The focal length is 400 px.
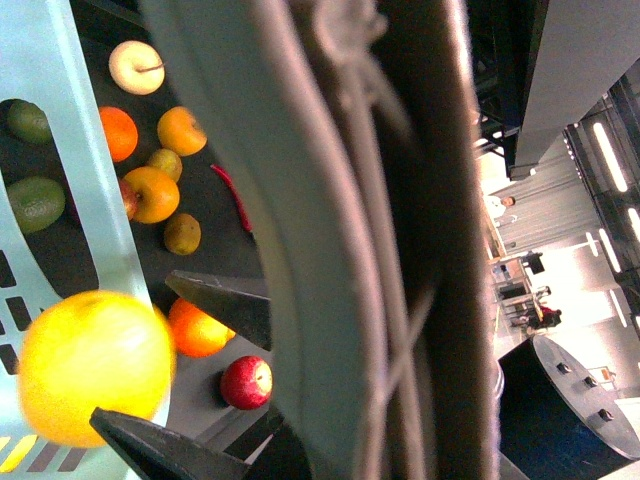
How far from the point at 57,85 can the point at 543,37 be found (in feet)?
1.124

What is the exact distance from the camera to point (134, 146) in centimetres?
57.5

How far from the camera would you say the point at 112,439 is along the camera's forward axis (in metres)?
0.126

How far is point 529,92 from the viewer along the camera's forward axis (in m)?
0.488

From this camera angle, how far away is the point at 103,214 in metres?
0.206

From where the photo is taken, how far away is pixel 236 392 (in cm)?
60.4

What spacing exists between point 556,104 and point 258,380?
0.606 m

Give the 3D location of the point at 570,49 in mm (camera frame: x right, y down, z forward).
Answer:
(225, -175, 355)

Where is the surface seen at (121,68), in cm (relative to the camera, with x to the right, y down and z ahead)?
(-30.9, -27.4, 61.5)

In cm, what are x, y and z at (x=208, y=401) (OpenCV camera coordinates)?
(-17.0, 23.9, 60.4)

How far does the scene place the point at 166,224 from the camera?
63.2cm

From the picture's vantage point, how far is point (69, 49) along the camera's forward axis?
0.187m

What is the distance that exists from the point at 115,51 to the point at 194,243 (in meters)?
0.322

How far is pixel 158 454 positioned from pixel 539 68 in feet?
1.479

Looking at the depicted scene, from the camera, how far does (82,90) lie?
0.191 metres

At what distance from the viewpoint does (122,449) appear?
12.4 centimetres

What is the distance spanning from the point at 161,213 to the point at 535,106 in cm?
55.9

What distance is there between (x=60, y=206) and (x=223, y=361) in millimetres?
337
